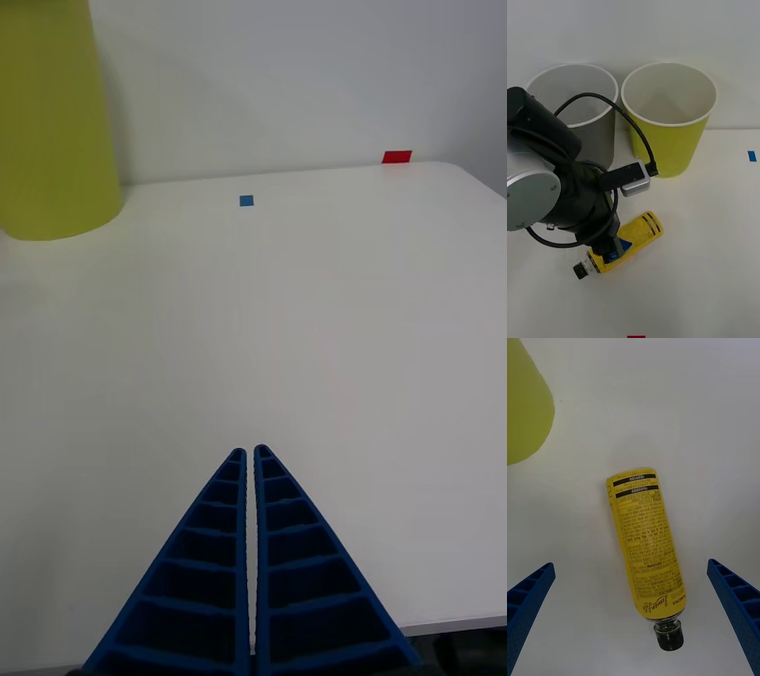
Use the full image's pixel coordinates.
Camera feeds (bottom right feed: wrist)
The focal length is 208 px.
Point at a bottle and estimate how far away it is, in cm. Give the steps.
Pixel: (647, 538)
Edge pixels: (628, 471), (673, 650)
Size in the image = √((673 - 628)² + (650 - 471)²) = 185 px
True size ≈ 20.4 cm
Distance = focal length · true size / size in the image = 208 · 20.4 / 185 = 22.9 cm
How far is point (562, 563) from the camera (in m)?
0.288
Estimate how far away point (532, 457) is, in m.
0.302
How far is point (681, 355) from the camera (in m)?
0.286
